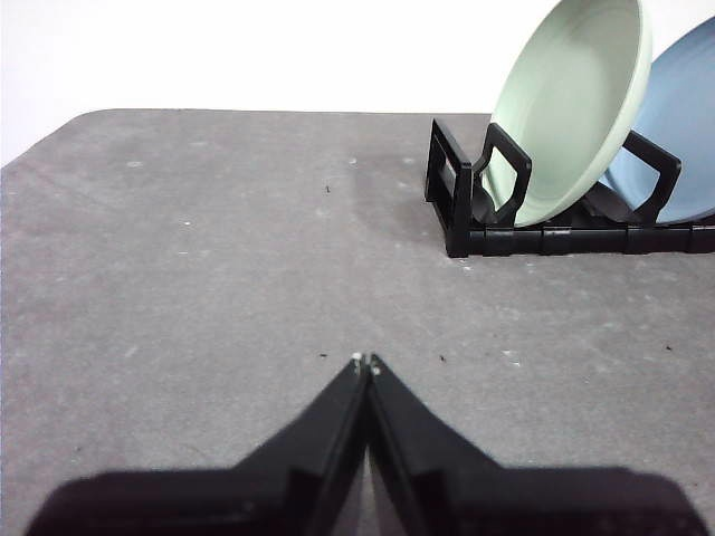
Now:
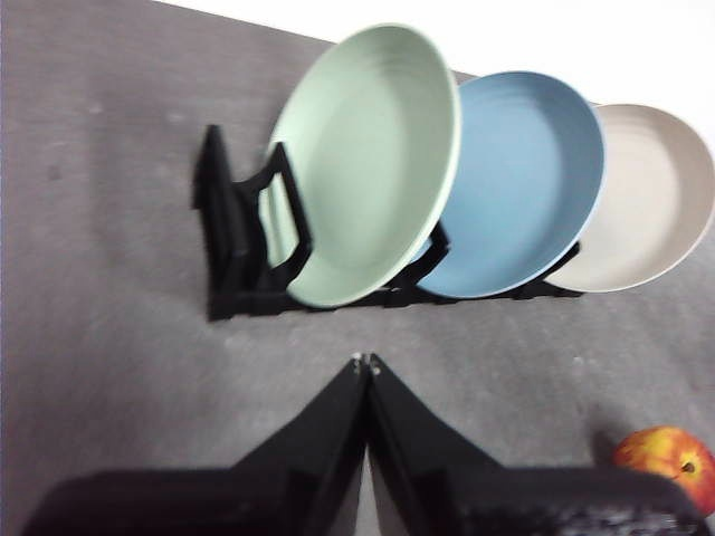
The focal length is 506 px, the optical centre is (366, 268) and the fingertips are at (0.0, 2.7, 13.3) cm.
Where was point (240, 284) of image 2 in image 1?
[470, 221]
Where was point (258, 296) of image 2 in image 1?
[488, 234]
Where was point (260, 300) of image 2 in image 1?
[491, 238]
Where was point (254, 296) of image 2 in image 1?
[484, 234]
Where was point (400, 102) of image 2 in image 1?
[595, 45]
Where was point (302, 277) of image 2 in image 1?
[526, 210]
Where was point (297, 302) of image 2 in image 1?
[526, 239]
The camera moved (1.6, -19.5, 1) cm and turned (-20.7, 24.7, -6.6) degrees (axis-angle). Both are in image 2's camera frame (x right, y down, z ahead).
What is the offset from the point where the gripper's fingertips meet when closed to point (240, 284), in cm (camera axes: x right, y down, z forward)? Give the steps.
Match in image 1: (470, 221)
Lens distortion: small
Corrected for the turn = (470, 221) rotated by (20.7, -24.7, 6.6) degrees = (263, 19)
Disparity in y = 19 - 284 = -265 px
Pixels from centre = 19 - 268 = -249 px
Depth = (focal length * move down - pixels from centre * move ahead) / disparity = (506 * (-19.5) - (-249) * 1) / (-265) = (-9867 - (-249)) / (-265) = -9618 / (-265) = 36.3 cm
Right of the camera = (x - centre x) * depth / focal length = (240 - 366) * 36.3 / 506 = -9.0 cm
Down from the camera = (y - centre y) * depth / focal length = (284 - 268) * 36.3 / 506 = 1.1 cm
Offset = (right, down, depth) - fingertips = (-9.0, 1.1, 36.3) - (0.0, 2.7, 13.3) = (-9.0, -1.6, 23.0) cm
Would the fingertips close on that exact spot? no
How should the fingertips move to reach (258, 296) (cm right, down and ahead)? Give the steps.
Match in image 1: (488, 234)
Lens distortion: small
Corrected for the turn = (488, 234) rotated by (20.7, -24.7, 6.6) degrees = (280, 39)
Disparity in y = 39 - 296 = -257 px
Pixels from centre = 39 - 268 = -229 px
Depth = (focal length * move down - pixels from centre * move ahead) / disparity = (506 * (-19.5) - (-229) * 1) / (-257) = (-9867 - (-229)) / (-257) = -9638 / (-257) = 37.5 cm
Right of the camera = (x - centre x) * depth / focal length = (258 - 366) * 37.5 / 506 = -8.0 cm
Down from the camera = (y - centre y) * depth / focal length = (296 - 268) * 37.5 / 506 = 2.1 cm
Offset = (right, down, depth) - fingertips = (-8.0, 2.1, 37.5) - (0.0, 2.7, 13.3) = (-8.0, -0.6, 24.2) cm
Would the fingertips close on that exact spot? no
